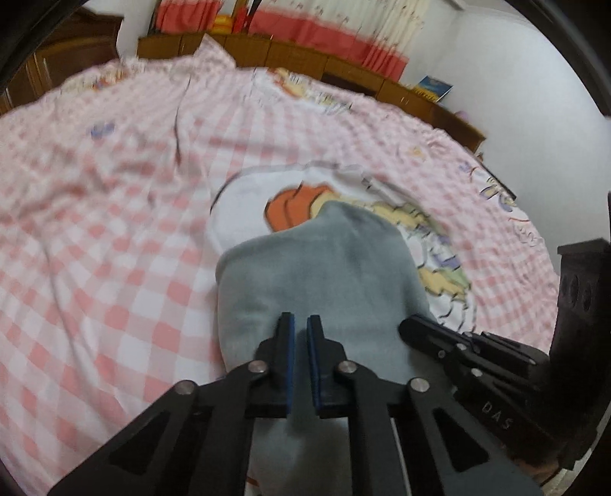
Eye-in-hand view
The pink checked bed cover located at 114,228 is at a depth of 16.8 cm.
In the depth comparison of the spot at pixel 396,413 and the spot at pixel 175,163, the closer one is the spot at pixel 396,413.
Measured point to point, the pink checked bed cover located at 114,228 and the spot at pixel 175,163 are 10.7 cm apart.
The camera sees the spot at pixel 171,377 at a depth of 10.6 cm.
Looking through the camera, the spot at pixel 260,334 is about 10.6 cm away.
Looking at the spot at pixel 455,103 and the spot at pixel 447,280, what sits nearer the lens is the spot at pixel 447,280.
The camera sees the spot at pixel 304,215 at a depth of 22.4 cm.
